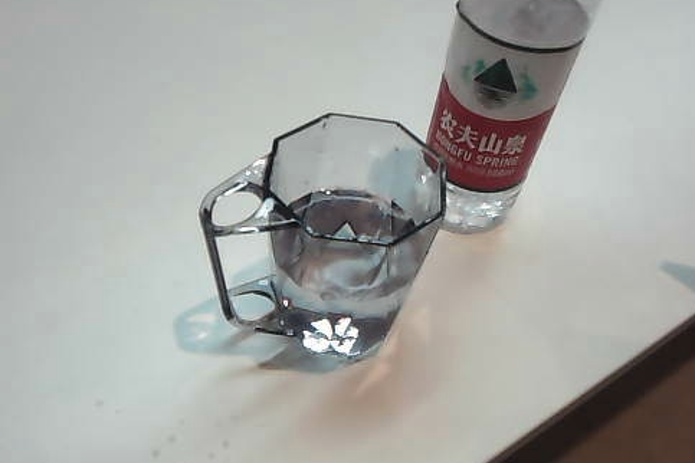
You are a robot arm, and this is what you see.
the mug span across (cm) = 9.3
